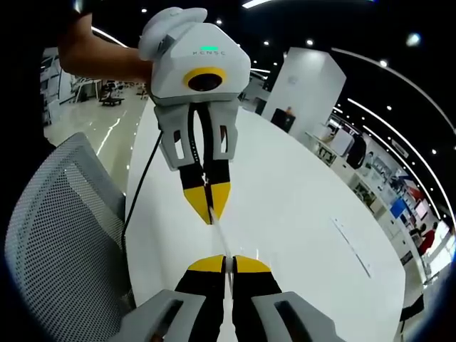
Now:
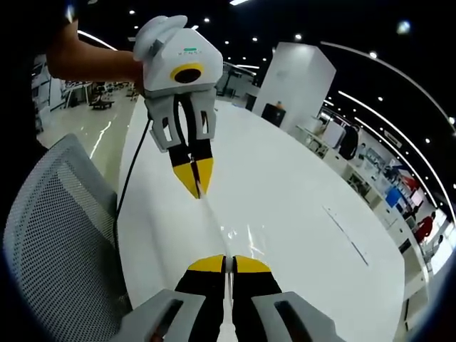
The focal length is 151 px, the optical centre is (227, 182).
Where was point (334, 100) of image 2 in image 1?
[343, 108]
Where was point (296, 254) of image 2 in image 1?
[302, 265]
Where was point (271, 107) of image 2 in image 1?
[280, 113]
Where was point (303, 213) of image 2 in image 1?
[311, 223]
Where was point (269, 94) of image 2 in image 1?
[279, 99]
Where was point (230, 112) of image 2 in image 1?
[242, 118]
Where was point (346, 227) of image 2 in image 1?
[351, 238]
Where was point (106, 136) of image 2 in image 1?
[114, 133]
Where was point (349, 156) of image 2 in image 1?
[356, 165]
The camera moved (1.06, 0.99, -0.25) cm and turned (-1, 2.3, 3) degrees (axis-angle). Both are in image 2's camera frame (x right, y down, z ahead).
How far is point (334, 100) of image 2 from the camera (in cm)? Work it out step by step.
In image 1: (343, 108)
Lens distortion: too large to triangulate
Depth ≈ 345.1 cm
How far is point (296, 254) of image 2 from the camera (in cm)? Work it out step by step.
In image 1: (302, 265)
Lens distortion: too large to triangulate
Depth ≈ 27.1 cm
